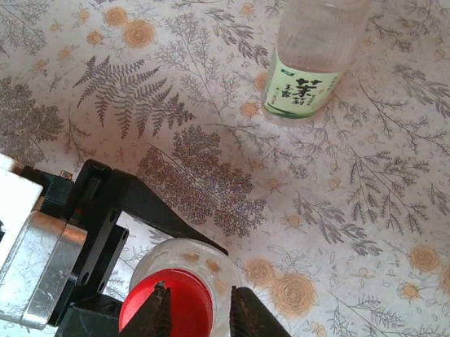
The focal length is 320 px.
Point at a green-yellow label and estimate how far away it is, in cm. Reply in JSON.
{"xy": [296, 91], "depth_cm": 28.3}
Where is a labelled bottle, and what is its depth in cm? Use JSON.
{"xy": [319, 34], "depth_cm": 22.5}
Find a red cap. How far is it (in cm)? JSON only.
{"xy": [191, 301], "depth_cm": 9.9}
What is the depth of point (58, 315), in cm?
17.1
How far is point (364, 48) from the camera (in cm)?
37.9
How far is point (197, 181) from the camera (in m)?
0.36
